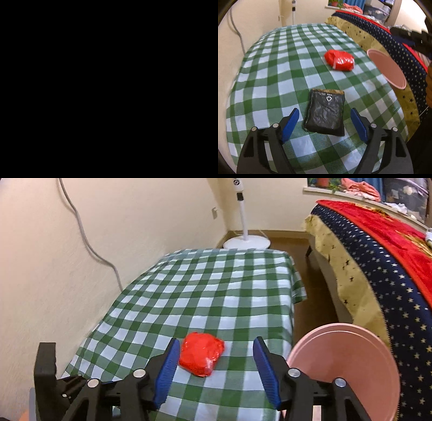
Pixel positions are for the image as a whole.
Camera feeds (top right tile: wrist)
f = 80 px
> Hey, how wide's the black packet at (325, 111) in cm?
6.2 centimeters
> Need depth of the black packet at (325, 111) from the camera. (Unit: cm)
13.2 centimeters
